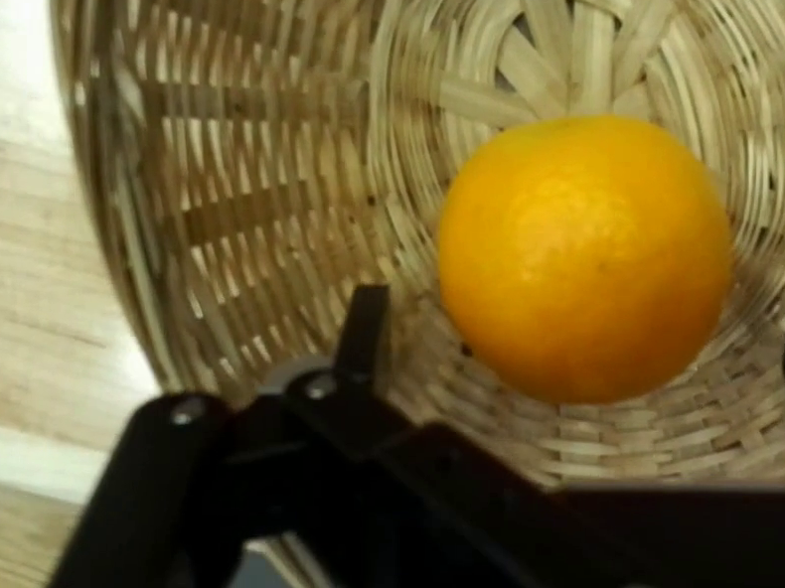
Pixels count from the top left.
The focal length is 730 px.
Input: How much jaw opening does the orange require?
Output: 0.054 m.
